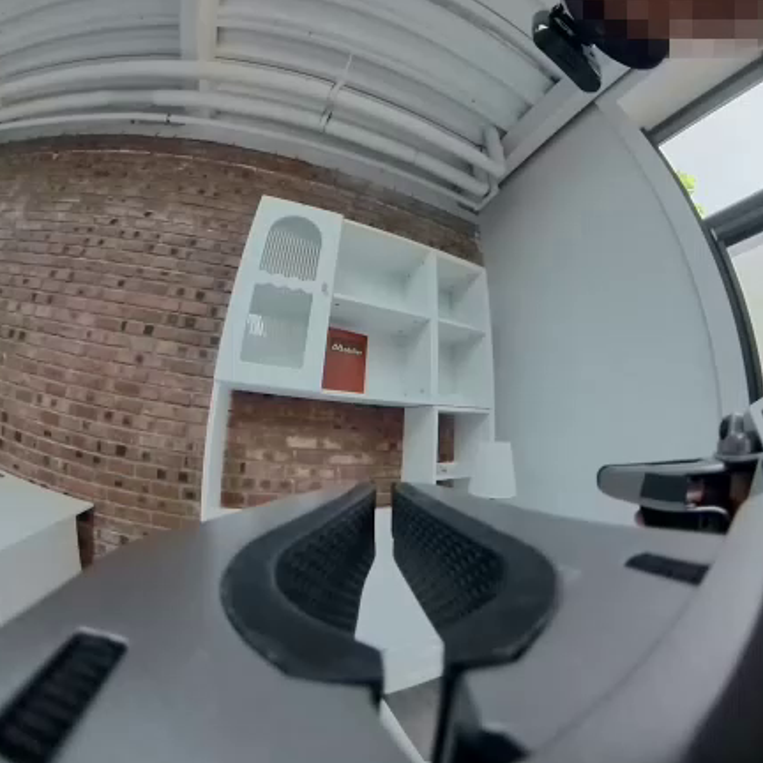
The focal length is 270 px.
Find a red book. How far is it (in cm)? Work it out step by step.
Location: (345, 359)
Opposite edges: (342, 391), (350, 332)
Span in pixels = sqrt((350 - 342)**2 + (391 - 332)**2) = 60 px
Actual span ~ 23.5 cm
Distance from the camera = focal length * actual span / span in pixels = 270 * 23.5 / 60 = 105.8 cm
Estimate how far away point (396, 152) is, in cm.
124.1
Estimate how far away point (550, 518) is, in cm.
6.8
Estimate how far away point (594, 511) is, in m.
0.81
